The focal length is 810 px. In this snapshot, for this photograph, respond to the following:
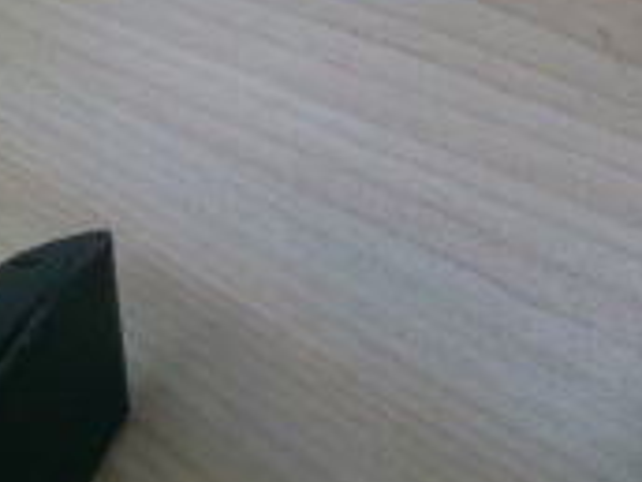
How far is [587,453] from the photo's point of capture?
99 millimetres

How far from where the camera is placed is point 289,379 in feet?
0.346

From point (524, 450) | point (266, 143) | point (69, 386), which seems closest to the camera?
point (69, 386)

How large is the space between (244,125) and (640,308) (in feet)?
0.207

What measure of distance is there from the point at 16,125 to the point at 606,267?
9.0 centimetres

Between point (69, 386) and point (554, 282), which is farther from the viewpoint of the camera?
point (554, 282)

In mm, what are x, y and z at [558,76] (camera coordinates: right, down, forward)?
(38, -26, 126)

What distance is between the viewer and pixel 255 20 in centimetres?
13.4

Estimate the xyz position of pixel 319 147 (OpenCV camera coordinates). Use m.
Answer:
(0.000, -0.014, 0.121)

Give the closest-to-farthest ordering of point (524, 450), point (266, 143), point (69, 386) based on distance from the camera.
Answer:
point (69, 386), point (524, 450), point (266, 143)

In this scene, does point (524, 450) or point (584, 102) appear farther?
point (584, 102)

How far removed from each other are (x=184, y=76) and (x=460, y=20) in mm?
46

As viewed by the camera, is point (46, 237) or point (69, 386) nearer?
point (69, 386)

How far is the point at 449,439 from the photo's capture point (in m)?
0.101

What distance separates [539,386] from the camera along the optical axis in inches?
4.06

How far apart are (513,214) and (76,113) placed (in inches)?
2.67

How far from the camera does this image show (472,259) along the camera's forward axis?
0.112 meters

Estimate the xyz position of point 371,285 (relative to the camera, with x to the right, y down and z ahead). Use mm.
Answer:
(7, 6, 111)

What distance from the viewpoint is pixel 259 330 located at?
109 millimetres

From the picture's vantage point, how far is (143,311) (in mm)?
111

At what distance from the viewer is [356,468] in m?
0.100

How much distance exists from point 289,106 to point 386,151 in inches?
0.67
